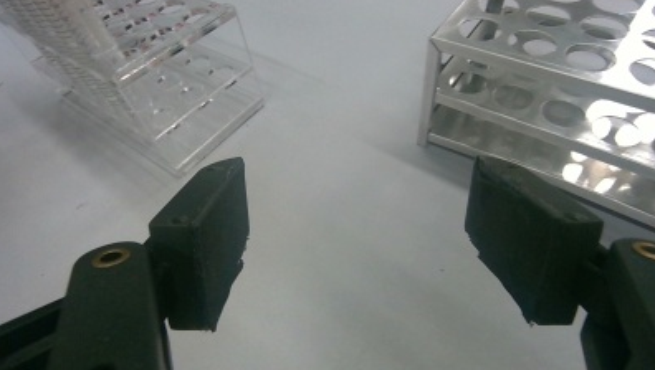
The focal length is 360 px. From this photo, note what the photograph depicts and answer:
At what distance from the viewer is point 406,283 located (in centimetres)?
17.0

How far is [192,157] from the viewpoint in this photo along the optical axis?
22.8cm

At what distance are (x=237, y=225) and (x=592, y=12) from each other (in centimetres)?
18.5

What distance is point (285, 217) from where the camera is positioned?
20.0 centimetres

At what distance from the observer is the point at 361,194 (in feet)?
0.669

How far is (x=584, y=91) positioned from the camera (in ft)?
0.460

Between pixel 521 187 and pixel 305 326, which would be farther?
pixel 305 326

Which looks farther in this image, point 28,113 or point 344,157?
point 28,113

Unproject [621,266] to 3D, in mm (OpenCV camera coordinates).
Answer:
(51, 14, 61)

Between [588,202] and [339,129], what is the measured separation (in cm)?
14.4

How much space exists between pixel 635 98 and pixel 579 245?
10.0 cm

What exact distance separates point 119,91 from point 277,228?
0.102 m

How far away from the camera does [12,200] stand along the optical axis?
226 mm

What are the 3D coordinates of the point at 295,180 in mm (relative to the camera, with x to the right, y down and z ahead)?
(-19, -2, 215)

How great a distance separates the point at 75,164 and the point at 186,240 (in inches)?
8.79

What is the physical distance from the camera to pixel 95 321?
0.054 m

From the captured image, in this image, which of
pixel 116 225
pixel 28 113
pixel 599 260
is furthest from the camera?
pixel 28 113

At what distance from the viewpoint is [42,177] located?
23.5 centimetres

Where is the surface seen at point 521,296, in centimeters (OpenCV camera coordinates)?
(4.4, 2.5, 8.0)

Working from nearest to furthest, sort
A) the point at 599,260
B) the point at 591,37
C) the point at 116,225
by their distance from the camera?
the point at 599,260 < the point at 591,37 < the point at 116,225

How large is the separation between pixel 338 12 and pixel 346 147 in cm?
16.9

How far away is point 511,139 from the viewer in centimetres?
18.3

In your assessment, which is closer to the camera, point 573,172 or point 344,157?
point 573,172
